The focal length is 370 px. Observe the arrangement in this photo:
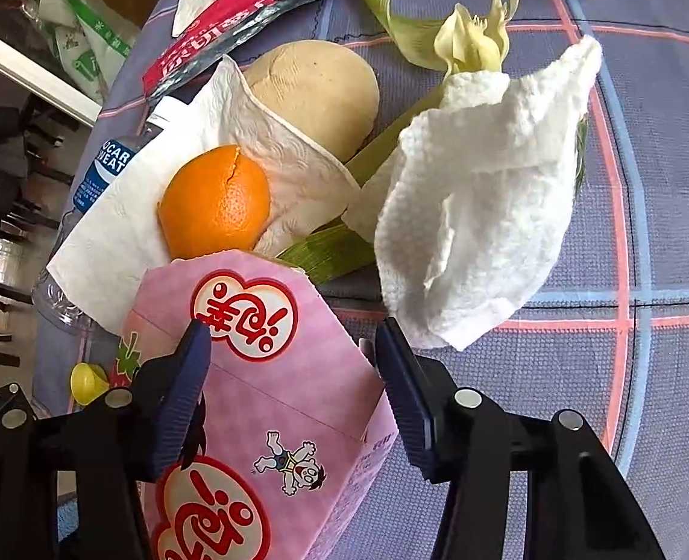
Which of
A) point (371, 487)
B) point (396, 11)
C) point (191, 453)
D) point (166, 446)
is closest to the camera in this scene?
point (166, 446)

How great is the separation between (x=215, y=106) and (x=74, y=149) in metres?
1.690

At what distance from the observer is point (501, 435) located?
0.070m

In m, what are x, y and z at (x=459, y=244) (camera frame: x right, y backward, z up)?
(0.029, -0.091, 0.008)

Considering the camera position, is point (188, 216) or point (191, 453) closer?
point (191, 453)

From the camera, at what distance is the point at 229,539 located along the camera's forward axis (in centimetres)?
10.9

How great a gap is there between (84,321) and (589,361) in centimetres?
25.1

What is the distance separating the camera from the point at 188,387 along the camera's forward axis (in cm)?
9.4

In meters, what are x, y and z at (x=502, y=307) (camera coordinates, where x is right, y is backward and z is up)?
(0.047, -0.104, -0.009)

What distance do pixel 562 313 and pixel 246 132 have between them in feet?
0.563

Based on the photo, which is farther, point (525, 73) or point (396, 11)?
point (396, 11)

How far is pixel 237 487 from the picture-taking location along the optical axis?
0.112 meters

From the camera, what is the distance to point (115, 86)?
314mm

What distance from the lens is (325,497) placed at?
105 mm

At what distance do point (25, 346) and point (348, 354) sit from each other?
1973 millimetres

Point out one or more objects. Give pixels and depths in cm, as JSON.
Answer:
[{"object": "orange peel", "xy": [216, 202], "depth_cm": 16.1}, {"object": "pink snack box", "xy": [261, 425], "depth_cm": 11.6}]

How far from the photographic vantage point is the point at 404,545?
0.133 meters

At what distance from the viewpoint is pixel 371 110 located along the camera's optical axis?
0.175 meters
